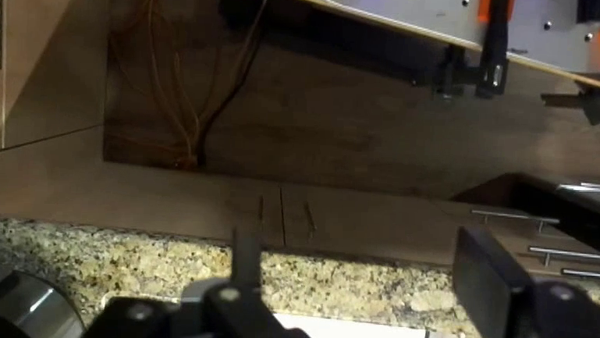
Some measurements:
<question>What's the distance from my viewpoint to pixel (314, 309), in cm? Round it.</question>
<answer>Approximately 82 cm.</answer>
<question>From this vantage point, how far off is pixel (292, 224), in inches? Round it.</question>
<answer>39 in, roughly.</answer>
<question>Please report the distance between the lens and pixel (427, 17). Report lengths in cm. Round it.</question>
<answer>About 56 cm.</answer>
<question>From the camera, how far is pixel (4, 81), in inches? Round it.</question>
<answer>34 in.</answer>
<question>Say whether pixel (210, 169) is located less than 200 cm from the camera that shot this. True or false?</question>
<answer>True</answer>
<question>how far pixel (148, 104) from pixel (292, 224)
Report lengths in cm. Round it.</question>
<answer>Just about 77 cm.</answer>
